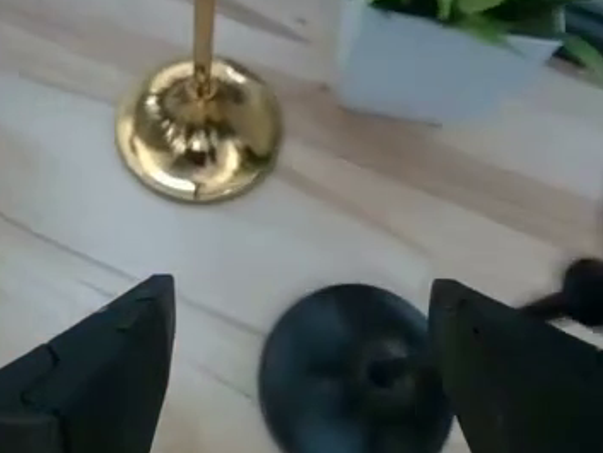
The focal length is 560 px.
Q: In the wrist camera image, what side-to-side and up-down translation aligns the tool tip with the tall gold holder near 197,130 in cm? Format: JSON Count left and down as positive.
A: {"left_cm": 3.2, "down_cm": -0.7}
